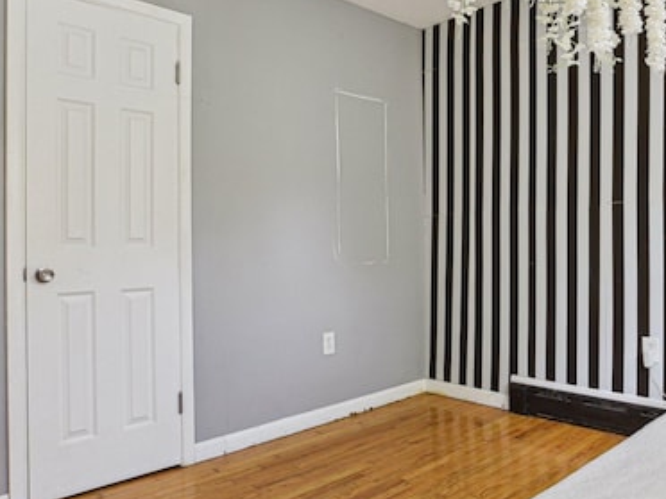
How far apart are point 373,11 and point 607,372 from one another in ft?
8.23

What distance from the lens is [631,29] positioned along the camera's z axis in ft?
3.94

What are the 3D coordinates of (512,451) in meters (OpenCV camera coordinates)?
(0.87, 0.97, 2.64)

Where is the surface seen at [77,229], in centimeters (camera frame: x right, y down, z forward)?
(-103, -8, 244)

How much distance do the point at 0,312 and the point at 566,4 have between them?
2.20m

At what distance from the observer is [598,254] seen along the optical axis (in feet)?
9.40

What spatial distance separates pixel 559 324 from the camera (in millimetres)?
3036

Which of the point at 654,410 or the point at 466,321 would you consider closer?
the point at 654,410

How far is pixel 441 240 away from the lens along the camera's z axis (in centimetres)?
369

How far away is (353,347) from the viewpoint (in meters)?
3.43

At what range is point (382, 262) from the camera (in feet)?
11.8

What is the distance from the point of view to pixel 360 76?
345cm

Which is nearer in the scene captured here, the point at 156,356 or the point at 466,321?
the point at 156,356

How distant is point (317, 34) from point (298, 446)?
2.24 metres

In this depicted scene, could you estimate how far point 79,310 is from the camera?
244 centimetres

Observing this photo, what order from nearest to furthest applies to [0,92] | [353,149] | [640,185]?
1. [0,92]
2. [640,185]
3. [353,149]

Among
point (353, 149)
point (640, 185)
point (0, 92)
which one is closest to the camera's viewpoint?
point (0, 92)

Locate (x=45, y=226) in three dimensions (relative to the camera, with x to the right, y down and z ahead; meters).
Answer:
(-1.12, -0.09, 2.36)

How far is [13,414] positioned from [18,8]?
1.55 metres

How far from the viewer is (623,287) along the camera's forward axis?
2.76m

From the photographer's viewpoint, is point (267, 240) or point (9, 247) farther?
point (267, 240)

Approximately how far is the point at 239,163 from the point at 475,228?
1500mm

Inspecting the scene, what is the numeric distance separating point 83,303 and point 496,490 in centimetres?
186
